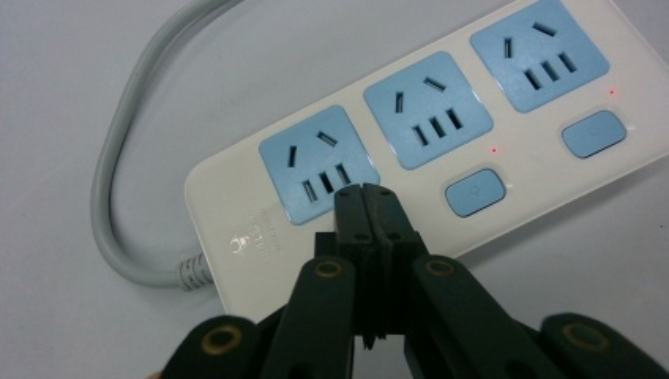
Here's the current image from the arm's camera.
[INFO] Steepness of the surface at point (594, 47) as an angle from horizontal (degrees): 3
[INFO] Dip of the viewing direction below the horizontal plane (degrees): 75
